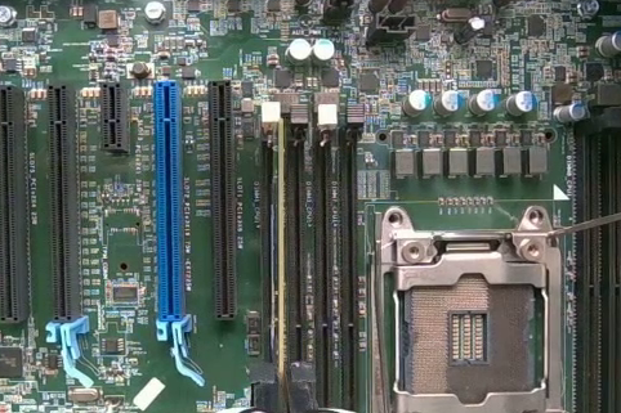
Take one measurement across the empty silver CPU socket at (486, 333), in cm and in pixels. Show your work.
True span: about 7.5 cm
Endpoints: (376, 334), (561, 333)
Apparent span = sqrt((561 - 376)^2 + (334 - 333)^2) = 185 px
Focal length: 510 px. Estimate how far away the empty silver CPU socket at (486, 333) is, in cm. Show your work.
Distance = focal length * true span / apparent span = 510 * 7.5 / 185 = 20.7 cm
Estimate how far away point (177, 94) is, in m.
0.193
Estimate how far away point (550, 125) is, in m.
0.201
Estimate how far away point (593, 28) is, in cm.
20.1
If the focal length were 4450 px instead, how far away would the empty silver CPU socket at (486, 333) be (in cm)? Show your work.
Distance = focal length * true span / apparent span = 4450 * 7.5 / 185 = 180.4 cm
